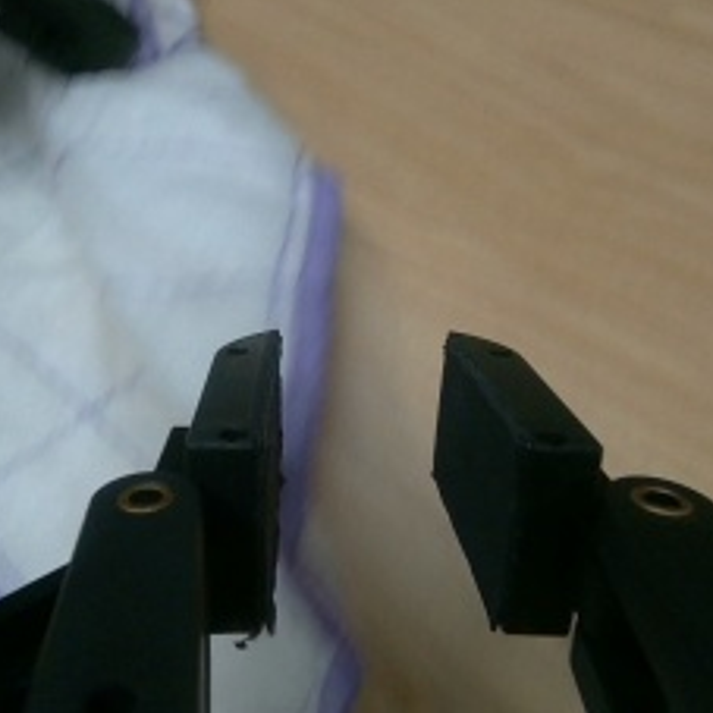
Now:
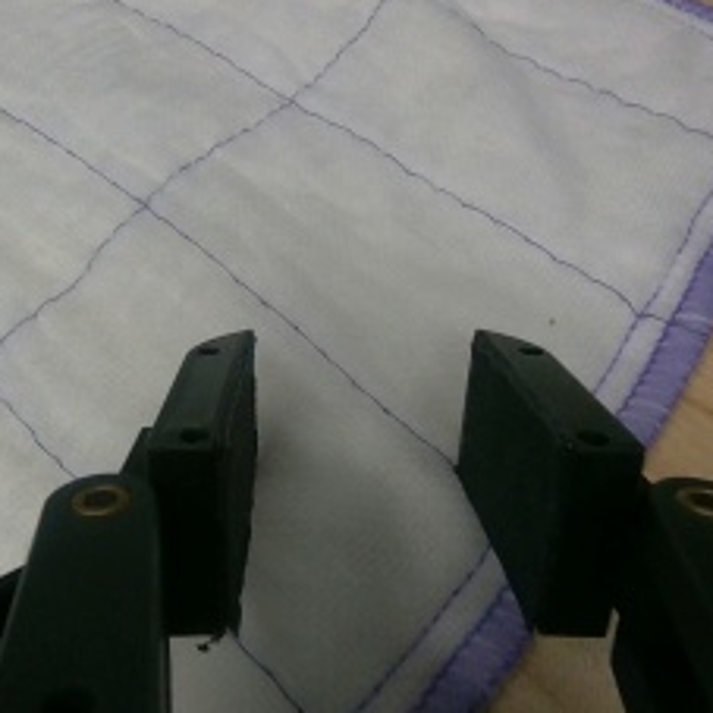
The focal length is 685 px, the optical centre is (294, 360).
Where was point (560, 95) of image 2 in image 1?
out of view
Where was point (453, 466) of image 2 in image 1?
on the gripper
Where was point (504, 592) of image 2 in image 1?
on the gripper
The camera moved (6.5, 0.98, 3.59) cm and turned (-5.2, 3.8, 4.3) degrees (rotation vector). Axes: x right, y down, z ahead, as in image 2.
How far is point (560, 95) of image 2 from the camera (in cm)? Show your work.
In image 1: out of view, so can't triangulate
Estimated depth ≈ 15.2 cm
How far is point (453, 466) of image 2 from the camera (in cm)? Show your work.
In image 1: it moves with the camera, so can't triangulate
Estimated depth ≈ 9.7 cm
